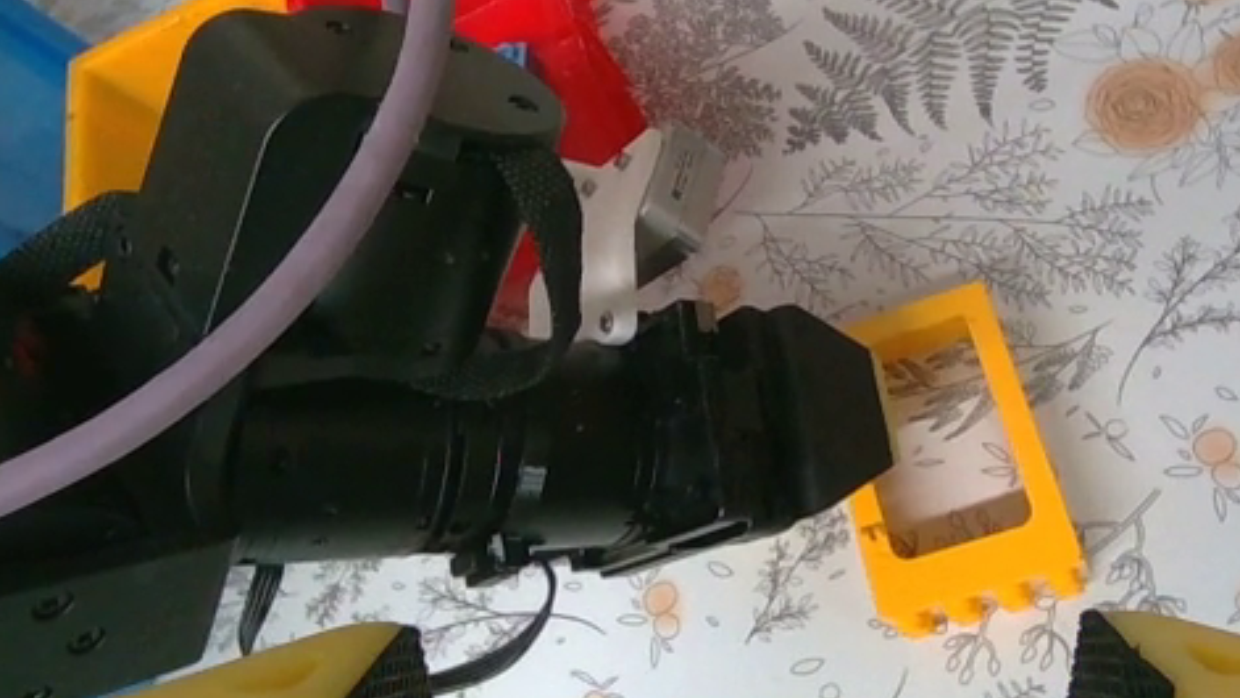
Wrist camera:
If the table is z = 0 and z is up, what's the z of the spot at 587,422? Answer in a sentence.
Its height is 0.132 m.
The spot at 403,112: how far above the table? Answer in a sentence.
Its height is 0.236 m.
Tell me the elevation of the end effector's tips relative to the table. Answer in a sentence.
The tips are 0.260 m up.
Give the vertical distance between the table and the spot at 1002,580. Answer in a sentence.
It's 0.031 m up.
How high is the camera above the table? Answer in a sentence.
It's 0.355 m up.
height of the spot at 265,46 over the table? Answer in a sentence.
Its height is 0.242 m.
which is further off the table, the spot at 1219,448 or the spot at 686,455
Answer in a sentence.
It's the spot at 686,455.
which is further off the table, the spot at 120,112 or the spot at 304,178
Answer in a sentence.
It's the spot at 304,178.
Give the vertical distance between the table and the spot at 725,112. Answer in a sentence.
Its height is 0.000 m.
